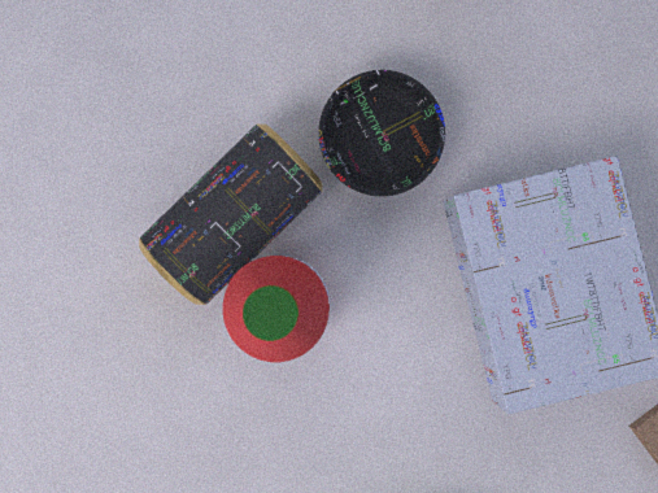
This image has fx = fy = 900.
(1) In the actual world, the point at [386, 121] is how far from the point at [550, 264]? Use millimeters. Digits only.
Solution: 158
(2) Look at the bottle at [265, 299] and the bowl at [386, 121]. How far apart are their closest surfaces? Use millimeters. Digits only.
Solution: 61
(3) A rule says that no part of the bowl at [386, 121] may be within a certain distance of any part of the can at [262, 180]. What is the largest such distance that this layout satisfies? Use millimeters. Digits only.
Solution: 10
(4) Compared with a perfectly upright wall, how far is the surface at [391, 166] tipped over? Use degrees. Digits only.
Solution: 90
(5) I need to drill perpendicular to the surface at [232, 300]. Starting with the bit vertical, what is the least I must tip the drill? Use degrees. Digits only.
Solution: 61
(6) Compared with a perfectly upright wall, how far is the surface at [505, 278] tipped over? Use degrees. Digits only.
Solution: 90
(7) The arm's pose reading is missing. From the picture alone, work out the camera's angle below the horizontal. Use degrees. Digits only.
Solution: 89
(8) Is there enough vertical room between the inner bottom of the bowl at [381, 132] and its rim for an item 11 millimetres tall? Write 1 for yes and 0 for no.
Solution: 1
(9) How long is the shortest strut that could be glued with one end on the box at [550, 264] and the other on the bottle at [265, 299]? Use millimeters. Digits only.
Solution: 98
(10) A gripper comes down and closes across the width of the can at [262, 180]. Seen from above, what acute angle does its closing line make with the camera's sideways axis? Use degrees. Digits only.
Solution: 46
